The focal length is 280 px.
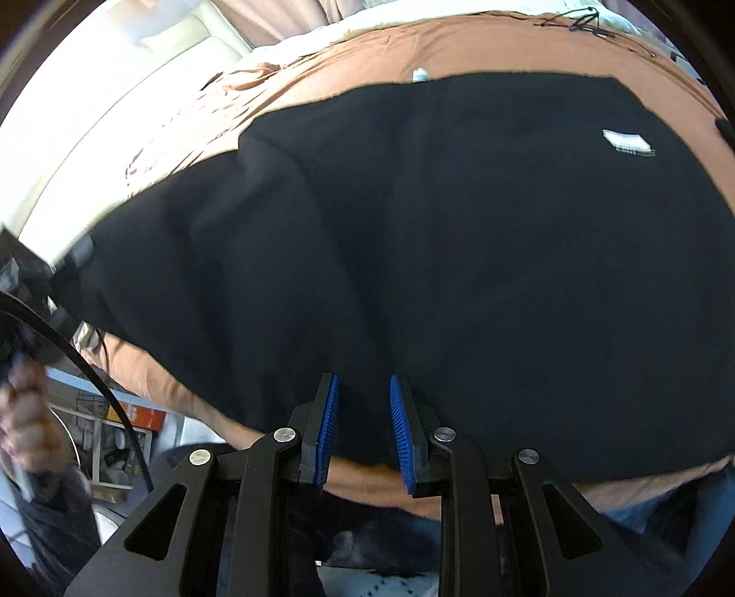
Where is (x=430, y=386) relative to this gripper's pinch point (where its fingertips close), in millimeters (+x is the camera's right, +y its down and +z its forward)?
(29, -5, 1)

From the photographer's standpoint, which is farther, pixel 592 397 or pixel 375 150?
pixel 375 150

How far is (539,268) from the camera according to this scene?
0.129m

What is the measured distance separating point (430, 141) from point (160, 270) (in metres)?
0.187

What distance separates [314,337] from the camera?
133 mm

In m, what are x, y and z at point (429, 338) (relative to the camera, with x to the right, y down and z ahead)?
(0.030, 0.010, 0.133)

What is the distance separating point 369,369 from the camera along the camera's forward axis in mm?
131

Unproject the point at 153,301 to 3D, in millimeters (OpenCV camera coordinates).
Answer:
(-123, -9, 136)

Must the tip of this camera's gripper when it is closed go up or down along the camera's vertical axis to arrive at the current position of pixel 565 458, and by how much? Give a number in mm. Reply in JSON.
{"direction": "down", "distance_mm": 33}

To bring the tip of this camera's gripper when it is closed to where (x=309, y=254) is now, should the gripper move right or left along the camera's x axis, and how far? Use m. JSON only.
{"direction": "left", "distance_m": 0.029}

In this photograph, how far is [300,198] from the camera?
0.496 ft

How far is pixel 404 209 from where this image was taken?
0.146m

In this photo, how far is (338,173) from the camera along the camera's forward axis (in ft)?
0.513

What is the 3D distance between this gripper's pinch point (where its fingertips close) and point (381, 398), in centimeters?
0.7

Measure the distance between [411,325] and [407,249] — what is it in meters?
0.038

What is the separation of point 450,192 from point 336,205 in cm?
6.4

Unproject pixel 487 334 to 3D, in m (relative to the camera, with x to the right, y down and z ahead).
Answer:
(0.057, 0.008, 0.127)

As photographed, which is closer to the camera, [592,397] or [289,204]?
[592,397]

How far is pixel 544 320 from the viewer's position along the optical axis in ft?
0.402

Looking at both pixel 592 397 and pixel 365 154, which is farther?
pixel 365 154

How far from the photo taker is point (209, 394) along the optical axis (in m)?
0.127

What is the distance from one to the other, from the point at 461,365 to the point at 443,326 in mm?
20

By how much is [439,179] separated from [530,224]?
57 mm

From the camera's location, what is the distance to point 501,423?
0.118 m

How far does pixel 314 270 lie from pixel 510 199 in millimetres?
116
